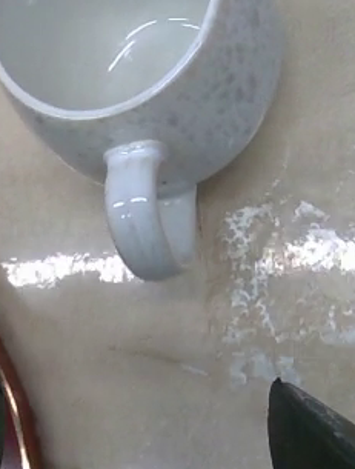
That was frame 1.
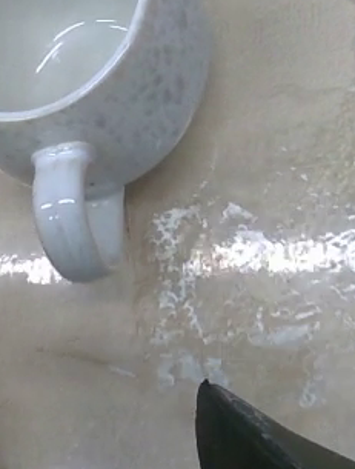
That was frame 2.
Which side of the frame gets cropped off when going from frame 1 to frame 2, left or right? left
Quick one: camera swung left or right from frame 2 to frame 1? left
